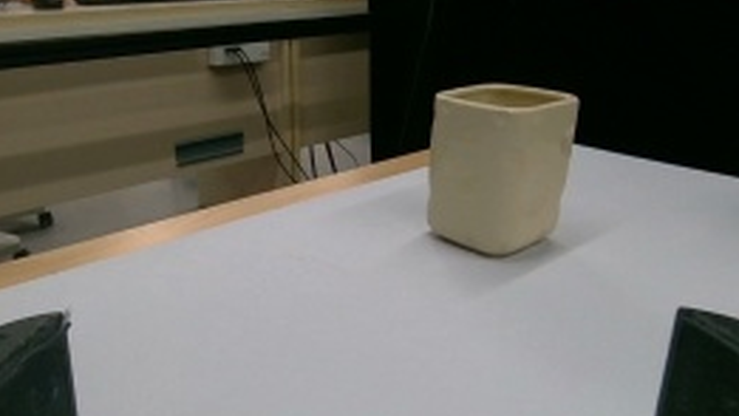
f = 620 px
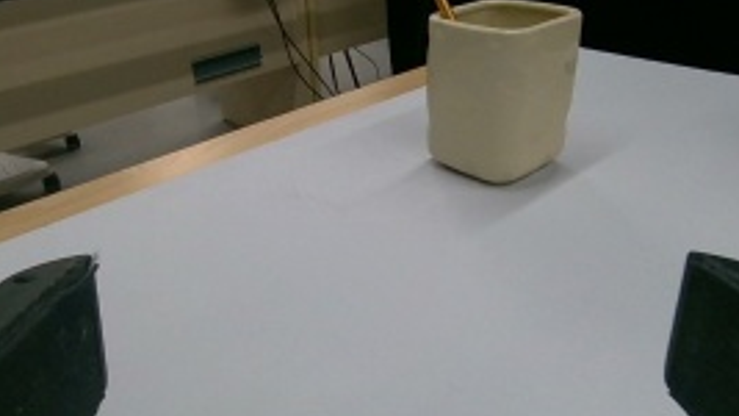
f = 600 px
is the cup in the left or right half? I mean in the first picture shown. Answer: right
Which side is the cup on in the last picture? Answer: right
